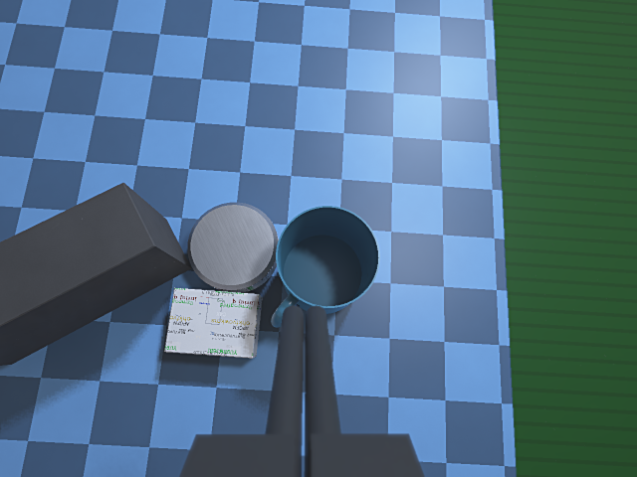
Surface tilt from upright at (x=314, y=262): 90°
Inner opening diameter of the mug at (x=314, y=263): 7.9 centimeters
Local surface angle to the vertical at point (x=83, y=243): 90°
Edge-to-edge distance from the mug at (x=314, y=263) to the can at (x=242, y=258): 0.5 centimeters
